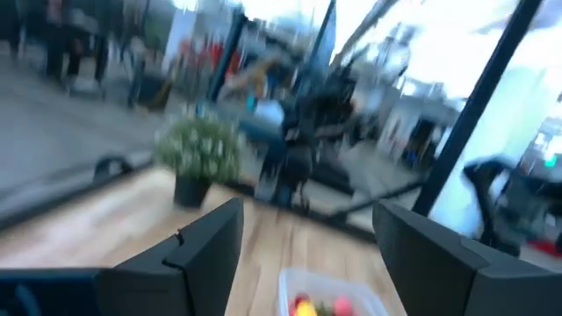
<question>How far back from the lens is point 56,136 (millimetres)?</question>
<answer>2457 mm</answer>
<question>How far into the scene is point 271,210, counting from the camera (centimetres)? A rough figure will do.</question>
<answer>69 cm</answer>
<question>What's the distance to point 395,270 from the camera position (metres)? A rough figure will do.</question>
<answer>0.09 m</answer>
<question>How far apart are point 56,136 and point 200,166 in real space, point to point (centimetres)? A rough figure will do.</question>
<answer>260 cm</answer>
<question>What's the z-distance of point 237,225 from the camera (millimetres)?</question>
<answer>95 mm</answer>
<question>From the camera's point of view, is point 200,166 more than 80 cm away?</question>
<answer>no</answer>
